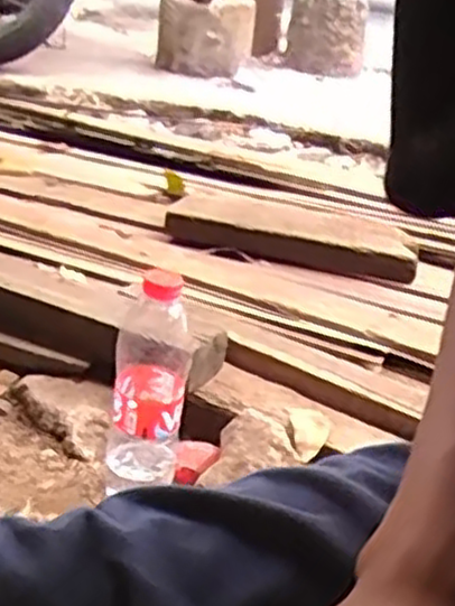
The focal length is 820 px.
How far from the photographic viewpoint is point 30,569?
15.04 inches

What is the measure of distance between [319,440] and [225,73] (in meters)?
2.184

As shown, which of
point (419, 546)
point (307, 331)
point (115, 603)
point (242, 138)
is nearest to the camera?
point (419, 546)

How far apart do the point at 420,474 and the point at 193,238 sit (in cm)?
96.2

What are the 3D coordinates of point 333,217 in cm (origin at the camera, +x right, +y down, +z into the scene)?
(16.1, -12.4, 129.4)

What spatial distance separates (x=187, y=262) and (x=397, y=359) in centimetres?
34.6

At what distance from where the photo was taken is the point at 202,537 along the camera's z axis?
382 mm

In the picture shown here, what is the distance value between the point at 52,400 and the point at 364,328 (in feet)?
1.311

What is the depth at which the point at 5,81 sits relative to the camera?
2.324 m

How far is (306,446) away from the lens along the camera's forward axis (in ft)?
2.518

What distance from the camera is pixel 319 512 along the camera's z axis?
38.1 centimetres

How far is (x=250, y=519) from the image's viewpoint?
1.281 feet

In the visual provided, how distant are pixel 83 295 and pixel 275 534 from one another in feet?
2.231

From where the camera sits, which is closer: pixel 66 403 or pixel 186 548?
pixel 186 548

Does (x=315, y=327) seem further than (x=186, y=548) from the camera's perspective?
Yes

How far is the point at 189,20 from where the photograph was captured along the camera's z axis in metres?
2.811

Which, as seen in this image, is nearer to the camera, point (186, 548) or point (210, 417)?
point (186, 548)

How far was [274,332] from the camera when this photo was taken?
37.28 inches

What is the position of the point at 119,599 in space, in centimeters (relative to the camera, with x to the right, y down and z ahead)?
(-5.0, 13.8, 36.5)

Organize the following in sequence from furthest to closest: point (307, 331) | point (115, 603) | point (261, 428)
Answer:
point (307, 331)
point (261, 428)
point (115, 603)

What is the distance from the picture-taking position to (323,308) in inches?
41.49

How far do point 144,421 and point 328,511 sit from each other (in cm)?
32.3

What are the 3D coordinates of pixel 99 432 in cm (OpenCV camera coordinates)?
(-12.9, 13.1, 81.4)
